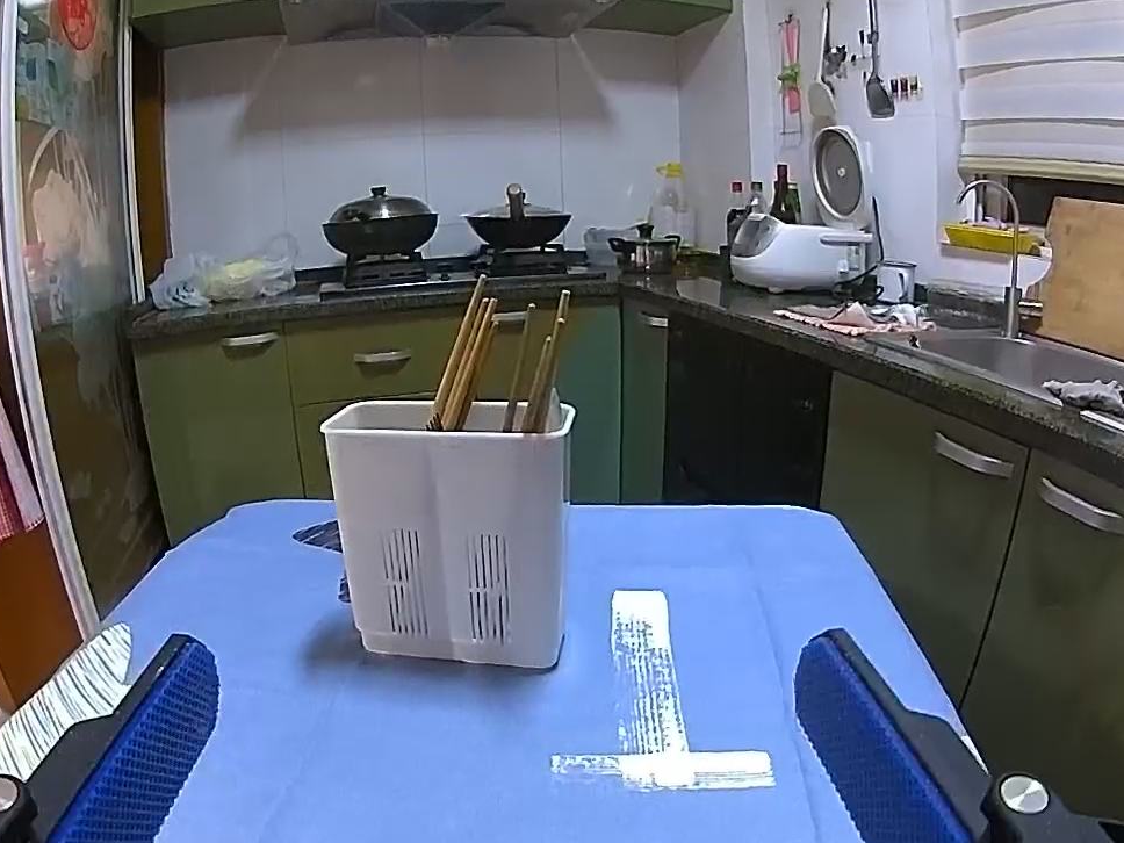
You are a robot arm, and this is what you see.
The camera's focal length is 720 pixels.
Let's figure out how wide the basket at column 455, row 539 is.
14 centimetres.
